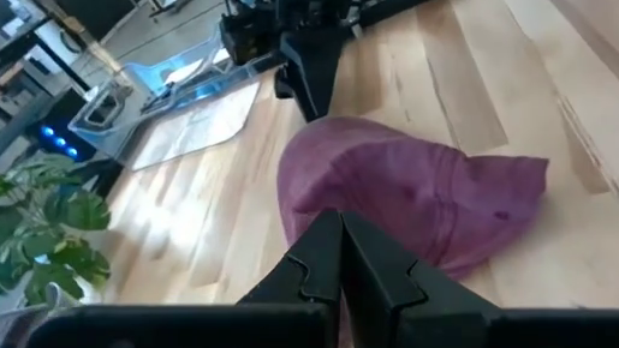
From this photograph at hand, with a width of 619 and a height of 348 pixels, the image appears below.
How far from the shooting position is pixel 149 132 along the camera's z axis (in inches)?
29.05

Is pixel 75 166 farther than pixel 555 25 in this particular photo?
Yes

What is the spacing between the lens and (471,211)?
0.250 metres

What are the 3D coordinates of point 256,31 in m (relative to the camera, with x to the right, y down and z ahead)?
(-0.054, -0.146, 0.395)

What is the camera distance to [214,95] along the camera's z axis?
711 millimetres

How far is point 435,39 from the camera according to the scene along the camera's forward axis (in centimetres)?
50.5

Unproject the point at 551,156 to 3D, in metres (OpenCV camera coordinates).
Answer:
(0.189, -0.014, 0.302)

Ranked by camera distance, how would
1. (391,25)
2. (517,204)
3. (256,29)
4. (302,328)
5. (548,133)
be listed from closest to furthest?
(302,328) → (517,204) → (548,133) → (256,29) → (391,25)

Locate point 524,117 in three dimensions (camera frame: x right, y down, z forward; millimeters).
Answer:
(192, -51, 343)

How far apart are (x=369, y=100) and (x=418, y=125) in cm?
9.3

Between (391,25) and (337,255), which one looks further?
(391,25)

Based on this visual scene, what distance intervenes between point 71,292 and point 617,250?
0.490 m

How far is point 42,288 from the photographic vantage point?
41.7 cm

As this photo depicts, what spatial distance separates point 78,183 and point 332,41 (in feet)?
1.172

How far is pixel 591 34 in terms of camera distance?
375mm

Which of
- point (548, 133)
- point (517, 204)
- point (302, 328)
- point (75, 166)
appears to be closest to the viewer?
point (302, 328)

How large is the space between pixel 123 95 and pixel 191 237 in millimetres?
394

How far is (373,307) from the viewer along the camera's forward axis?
0.239ft

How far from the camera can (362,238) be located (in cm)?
8.5

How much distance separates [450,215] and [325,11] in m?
0.217

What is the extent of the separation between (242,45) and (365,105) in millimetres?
165

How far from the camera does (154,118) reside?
0.750 metres

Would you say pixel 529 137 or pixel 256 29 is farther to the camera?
pixel 256 29
